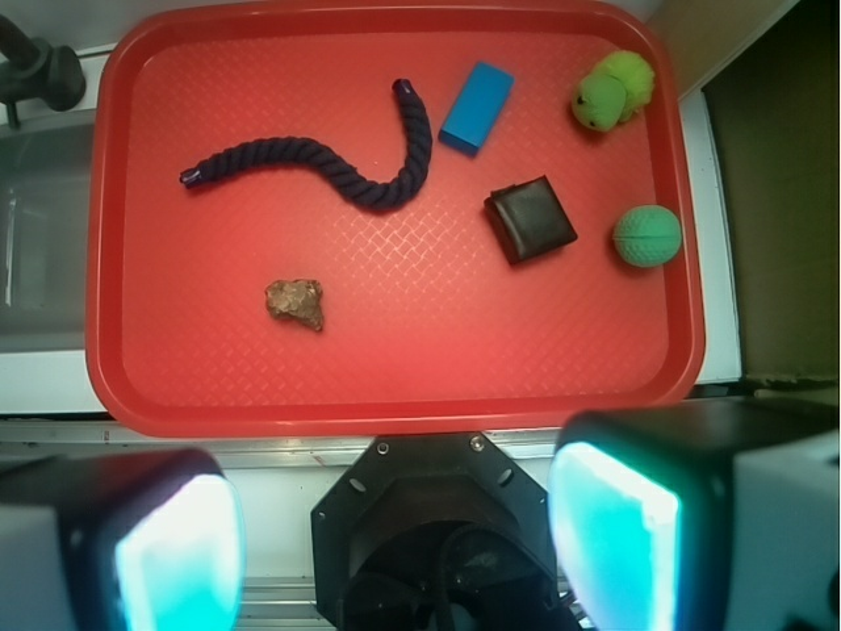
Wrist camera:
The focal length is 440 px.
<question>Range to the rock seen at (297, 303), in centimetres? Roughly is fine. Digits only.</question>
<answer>27</answer>
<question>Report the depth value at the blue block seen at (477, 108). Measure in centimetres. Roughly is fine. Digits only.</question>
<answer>29</answer>
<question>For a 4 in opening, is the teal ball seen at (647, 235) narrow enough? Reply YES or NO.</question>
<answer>YES</answer>
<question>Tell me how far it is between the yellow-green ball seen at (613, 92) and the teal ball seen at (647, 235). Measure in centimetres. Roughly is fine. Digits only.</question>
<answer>10</answer>
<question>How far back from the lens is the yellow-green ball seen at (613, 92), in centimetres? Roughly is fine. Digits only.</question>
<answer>27</answer>
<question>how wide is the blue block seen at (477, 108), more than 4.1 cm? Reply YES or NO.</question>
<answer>NO</answer>
